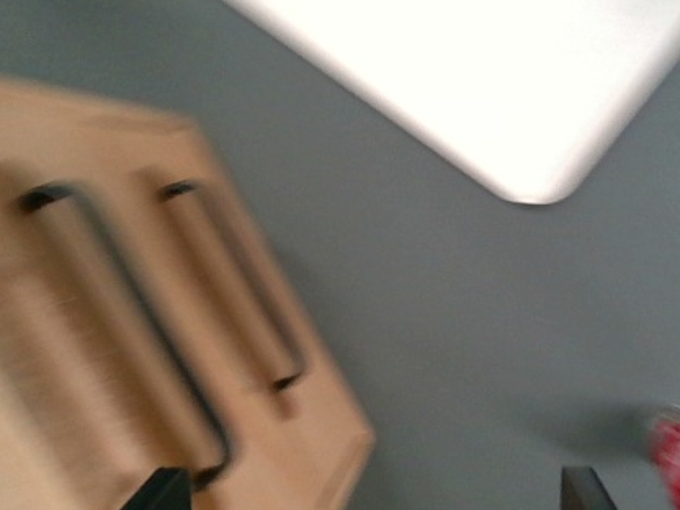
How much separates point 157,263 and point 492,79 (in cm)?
30.8

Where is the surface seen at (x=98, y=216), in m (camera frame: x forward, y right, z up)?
(0.345, -0.125, 0.020)

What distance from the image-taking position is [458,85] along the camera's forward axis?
0.53 metres

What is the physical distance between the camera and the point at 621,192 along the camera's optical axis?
1.671ft

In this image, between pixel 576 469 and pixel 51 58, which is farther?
pixel 51 58

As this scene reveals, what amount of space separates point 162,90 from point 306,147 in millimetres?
147

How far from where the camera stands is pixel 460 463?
579 millimetres

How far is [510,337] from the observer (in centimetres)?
55.1

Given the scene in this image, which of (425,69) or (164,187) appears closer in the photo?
(164,187)

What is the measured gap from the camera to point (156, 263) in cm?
41.1

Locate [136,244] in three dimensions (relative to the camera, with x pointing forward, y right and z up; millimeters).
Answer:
(401, -123, 6)

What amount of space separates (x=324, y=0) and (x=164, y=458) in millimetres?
404

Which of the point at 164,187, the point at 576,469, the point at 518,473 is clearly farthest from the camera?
the point at 518,473

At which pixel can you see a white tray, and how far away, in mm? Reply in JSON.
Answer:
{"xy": [481, 0], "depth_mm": 516}

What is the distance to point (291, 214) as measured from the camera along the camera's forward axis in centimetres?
58.7

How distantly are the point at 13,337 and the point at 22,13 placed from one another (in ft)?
1.53

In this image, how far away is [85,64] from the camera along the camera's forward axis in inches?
24.34

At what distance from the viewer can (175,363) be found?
33.3 cm
